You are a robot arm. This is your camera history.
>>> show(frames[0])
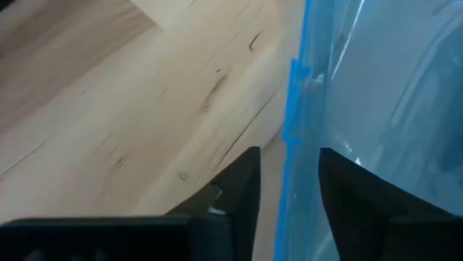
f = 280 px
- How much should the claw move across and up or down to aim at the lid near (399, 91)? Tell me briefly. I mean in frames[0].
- I'd say 72 mm to the right and 10 mm up.
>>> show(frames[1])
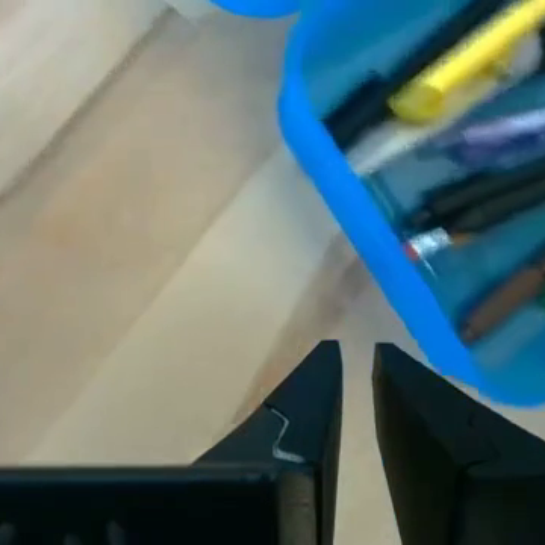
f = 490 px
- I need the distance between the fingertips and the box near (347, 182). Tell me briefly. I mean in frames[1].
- About 53 mm from the box near (347, 182).
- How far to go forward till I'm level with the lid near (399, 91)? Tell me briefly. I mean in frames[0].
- Close to 66 mm.
